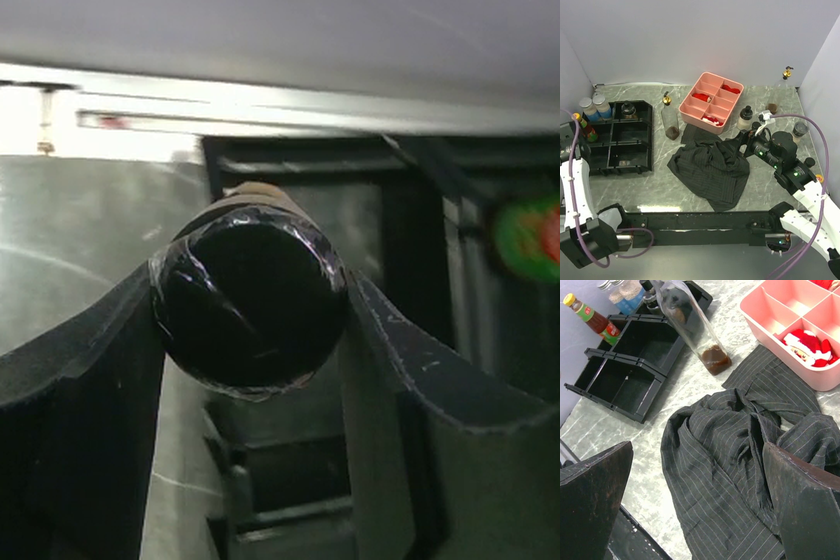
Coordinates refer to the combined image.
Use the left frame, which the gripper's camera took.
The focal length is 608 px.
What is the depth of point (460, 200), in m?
0.288
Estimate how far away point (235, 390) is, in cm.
13.1
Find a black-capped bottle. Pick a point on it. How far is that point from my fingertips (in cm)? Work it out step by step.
Where the fingertips would meet: pixel (258, 280), depth ≈ 14.9 cm
Black-capped bottle: pixel (250, 316), depth ≈ 12.7 cm
Ahead = object depth - fingertip depth = 12.7 - 14.9 = -2.2 cm
Right of the fingertips ≈ -0.1 cm
Down from the fingertips ≈ 0.5 cm
Distance = √(ahead² + right² + down²) = √((-2.2)² + (-0.1)² + 0.5²) = 2.3 cm
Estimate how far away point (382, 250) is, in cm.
35.5
